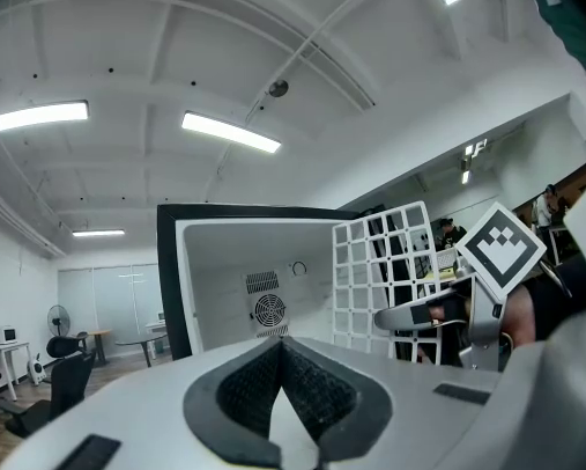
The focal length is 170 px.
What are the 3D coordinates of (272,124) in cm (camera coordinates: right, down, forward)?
(-32.3, -189.5, 273.6)

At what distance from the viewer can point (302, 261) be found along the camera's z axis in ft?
1.69

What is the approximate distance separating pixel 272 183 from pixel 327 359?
430.1 centimetres

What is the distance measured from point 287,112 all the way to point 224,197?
266.7cm

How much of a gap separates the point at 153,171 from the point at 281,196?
2.84 m

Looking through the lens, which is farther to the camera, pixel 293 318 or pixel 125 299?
pixel 125 299

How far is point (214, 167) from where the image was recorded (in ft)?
10.85

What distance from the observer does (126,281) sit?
3237 millimetres

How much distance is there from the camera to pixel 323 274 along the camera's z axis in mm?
493

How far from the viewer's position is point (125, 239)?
3651mm

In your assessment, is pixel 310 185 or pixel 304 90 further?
pixel 310 185

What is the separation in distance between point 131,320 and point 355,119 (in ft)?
21.03

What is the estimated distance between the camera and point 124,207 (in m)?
3.25

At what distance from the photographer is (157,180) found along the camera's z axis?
302.3cm

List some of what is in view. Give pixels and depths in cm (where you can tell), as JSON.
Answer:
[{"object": "shelf", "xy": [386, 272]}, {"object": "fridge", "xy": [236, 284], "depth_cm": 39.0}]

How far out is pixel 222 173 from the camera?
3.49 m

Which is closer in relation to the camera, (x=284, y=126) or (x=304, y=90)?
(x=304, y=90)

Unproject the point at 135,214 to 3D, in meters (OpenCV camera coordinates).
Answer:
(-4.225, -0.652, 3.675)
